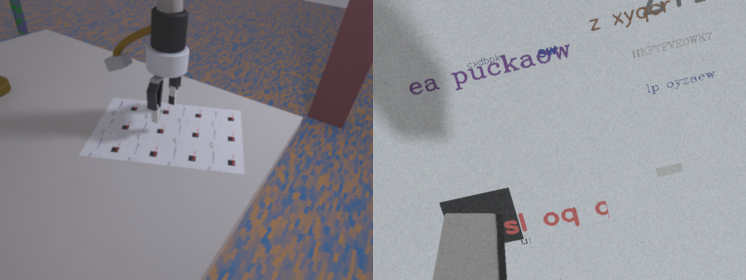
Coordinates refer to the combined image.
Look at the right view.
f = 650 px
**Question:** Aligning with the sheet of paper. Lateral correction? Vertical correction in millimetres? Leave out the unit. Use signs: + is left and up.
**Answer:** [41, 22]

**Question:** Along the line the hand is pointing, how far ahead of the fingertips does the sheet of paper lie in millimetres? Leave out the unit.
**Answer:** 23

